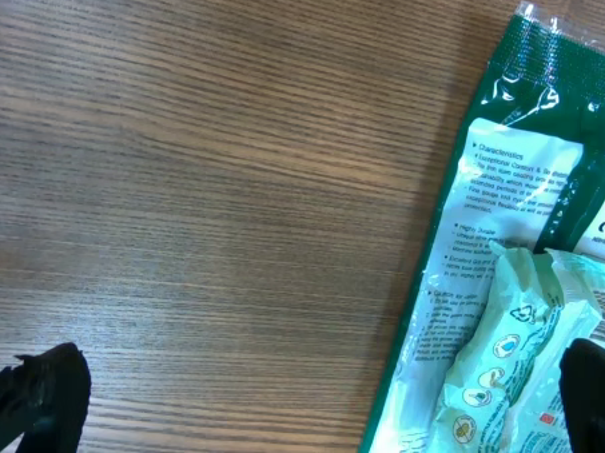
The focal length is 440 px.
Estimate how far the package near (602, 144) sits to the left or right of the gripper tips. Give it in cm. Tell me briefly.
I'd say 11.5 centimeters to the right.
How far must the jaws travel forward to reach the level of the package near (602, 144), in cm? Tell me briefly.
Approximately 10.8 centimeters.
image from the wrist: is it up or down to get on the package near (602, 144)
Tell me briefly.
Up.
